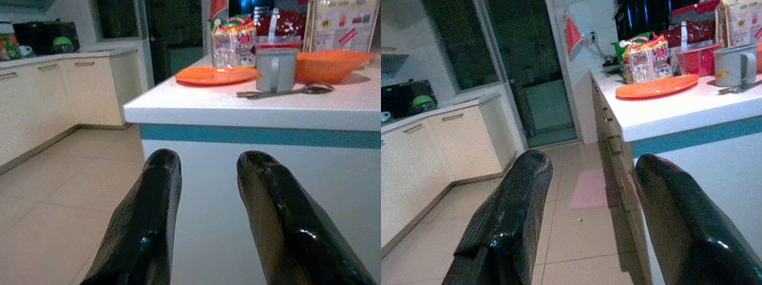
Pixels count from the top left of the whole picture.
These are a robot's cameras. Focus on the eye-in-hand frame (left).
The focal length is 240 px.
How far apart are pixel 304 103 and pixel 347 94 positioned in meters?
0.103

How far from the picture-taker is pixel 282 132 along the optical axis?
1.366 feet

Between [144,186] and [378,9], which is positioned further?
[378,9]

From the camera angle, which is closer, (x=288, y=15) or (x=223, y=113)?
(x=223, y=113)

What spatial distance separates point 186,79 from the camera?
0.615m

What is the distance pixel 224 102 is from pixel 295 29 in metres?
0.431

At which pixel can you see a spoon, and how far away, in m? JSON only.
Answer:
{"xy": [285, 91], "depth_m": 0.465}

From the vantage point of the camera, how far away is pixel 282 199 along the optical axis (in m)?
0.065

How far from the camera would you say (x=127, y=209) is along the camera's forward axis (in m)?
0.064

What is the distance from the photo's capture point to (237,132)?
0.437m

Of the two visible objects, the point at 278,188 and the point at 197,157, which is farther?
the point at 197,157

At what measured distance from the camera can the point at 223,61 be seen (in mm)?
783

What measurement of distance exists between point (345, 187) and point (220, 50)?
539 millimetres

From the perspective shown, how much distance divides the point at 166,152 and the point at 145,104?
386mm

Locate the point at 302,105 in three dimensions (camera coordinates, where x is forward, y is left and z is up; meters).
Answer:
(0.400, -0.189, 0.057)

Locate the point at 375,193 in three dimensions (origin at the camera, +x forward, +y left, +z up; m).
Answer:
(0.417, -0.326, -0.095)

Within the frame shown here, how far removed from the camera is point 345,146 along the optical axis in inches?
15.70

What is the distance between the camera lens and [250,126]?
1.354ft
